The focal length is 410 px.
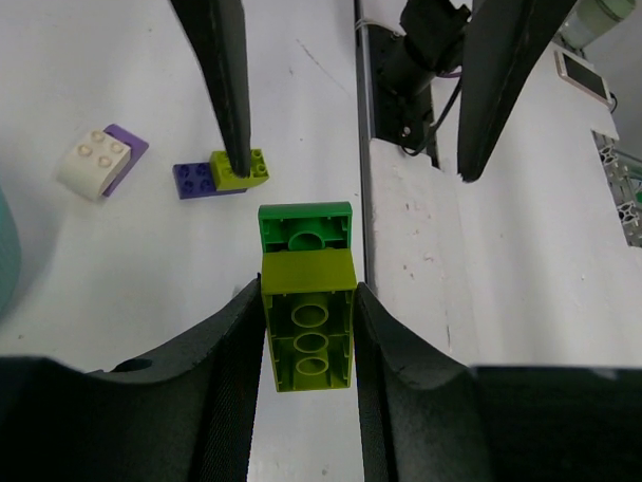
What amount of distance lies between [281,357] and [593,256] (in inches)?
25.63

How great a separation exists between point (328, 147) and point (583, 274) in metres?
0.436

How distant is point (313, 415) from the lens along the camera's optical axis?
13.94 inches

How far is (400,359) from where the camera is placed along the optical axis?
80 mm

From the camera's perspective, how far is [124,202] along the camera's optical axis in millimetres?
352

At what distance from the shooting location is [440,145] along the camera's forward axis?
0.589m

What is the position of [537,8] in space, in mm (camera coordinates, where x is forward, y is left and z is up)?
(106, -57, 60)

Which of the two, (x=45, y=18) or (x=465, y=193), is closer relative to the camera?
(x=45, y=18)

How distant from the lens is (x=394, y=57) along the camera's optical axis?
514 millimetres

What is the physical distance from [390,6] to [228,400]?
0.674 m

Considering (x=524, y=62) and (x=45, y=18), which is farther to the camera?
(x=45, y=18)

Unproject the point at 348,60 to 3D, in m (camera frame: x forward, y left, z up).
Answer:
(0.545, -0.037, 0.239)

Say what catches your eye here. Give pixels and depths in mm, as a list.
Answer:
- lime brick [306,344]: 153 mm
- green brick [305,228]: 142 mm

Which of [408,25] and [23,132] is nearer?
[23,132]

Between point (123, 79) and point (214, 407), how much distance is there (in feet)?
1.317

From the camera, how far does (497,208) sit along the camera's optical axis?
58.3 cm

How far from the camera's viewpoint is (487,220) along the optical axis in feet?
1.855

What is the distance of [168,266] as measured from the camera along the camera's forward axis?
0.348 meters
